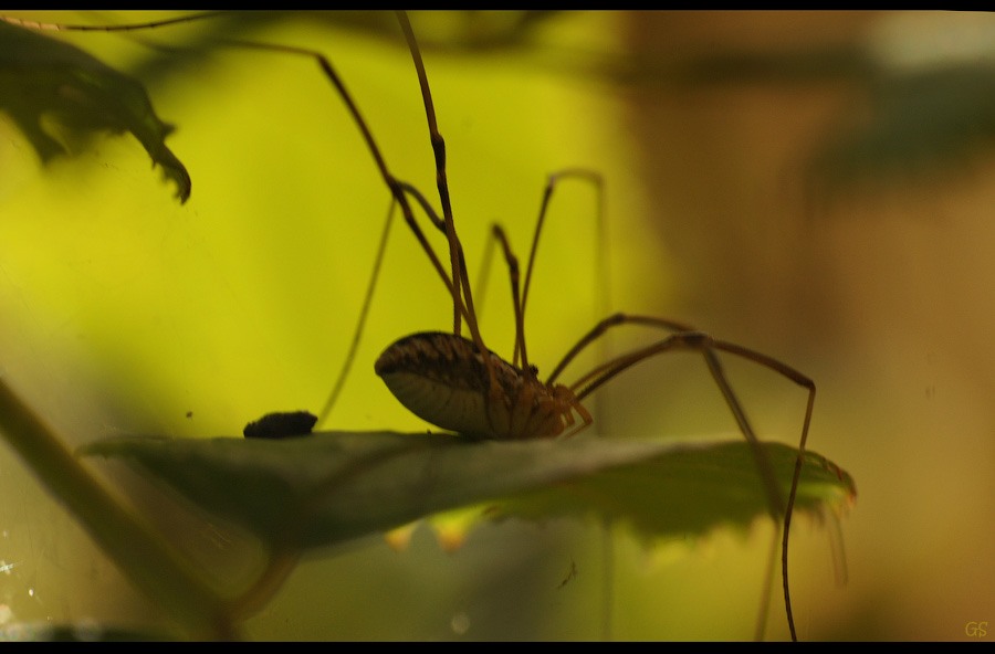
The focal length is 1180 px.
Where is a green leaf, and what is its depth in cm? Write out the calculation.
Position in the image: (468, 476)
Opposite edges: (86, 454), (855, 493)
Span in the image = √((855 − 86)² + (493 − 454)²) = 770 px
Physical span ≈ 2.6 cm
Depth = focal length × physical span / span in the image = 1180 × 2.6 / 770 = 4.0 cm
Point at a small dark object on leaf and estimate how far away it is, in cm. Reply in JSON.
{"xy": [281, 425], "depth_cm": 4.8}
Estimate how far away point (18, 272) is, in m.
0.056
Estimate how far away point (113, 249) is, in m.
0.058
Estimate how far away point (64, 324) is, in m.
0.056
